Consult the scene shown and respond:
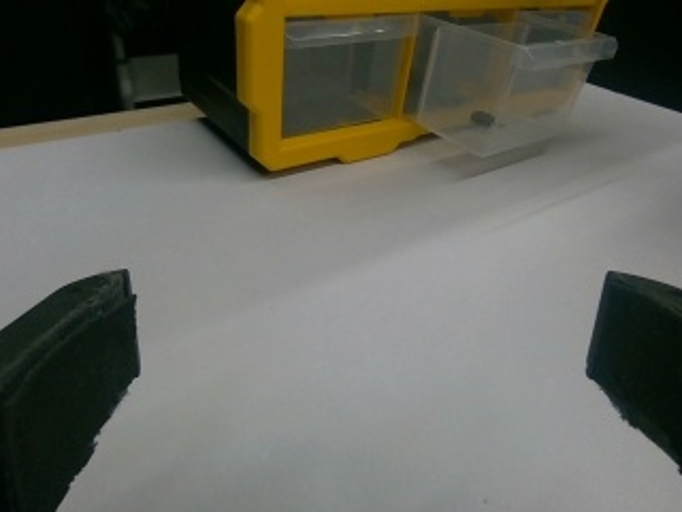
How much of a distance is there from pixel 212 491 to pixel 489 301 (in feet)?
0.558

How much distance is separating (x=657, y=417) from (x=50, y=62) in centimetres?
150.6

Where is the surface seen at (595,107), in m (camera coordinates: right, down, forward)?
(0.297, -0.173, 0.551)

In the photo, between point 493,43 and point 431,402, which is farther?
point 493,43

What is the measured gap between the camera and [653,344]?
82mm

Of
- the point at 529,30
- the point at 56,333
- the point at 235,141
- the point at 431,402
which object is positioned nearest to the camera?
the point at 56,333

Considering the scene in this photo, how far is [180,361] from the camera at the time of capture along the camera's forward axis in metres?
0.205

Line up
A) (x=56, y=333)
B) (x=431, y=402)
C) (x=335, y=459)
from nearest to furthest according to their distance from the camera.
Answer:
(x=56, y=333) → (x=335, y=459) → (x=431, y=402)

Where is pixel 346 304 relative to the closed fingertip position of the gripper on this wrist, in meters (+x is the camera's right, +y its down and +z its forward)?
(-0.002, 0.018, 0.131)

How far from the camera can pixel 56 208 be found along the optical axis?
0.287 m

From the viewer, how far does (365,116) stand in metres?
0.374

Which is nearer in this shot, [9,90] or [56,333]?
[56,333]

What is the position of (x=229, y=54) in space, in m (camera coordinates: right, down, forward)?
(-0.078, -0.140, 0.318)

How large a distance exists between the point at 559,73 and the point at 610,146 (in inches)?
6.07

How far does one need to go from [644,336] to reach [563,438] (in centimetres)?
13.4

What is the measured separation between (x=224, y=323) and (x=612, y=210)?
0.988ft

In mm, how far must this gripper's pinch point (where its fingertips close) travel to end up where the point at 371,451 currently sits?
96

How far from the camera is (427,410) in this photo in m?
0.198

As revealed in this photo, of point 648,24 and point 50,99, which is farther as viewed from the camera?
point 50,99

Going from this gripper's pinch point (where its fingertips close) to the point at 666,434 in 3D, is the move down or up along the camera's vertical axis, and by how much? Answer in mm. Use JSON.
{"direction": "down", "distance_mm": 23}

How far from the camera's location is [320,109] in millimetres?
348

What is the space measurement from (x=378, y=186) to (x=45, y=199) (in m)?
0.228

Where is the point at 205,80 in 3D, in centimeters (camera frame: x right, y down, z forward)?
(-10.9, -14.1, 36.7)

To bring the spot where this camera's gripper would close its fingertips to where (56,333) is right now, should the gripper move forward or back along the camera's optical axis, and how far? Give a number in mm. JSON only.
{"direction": "back", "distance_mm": 51}

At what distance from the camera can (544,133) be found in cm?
39.4

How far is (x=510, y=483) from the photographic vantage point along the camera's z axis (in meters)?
0.177

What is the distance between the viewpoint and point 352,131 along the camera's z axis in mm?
364
